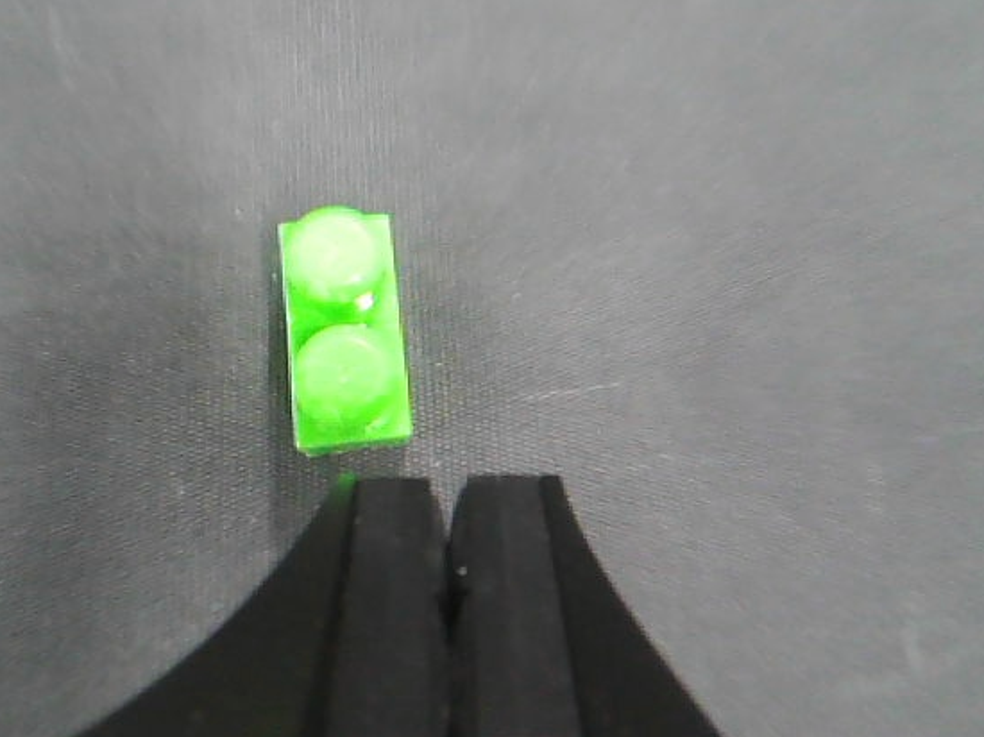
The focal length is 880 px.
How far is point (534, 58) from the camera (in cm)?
30.3
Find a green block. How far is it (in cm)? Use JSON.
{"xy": [339, 271], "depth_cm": 23.1}
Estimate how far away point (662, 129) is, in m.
0.30
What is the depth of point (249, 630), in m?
0.08
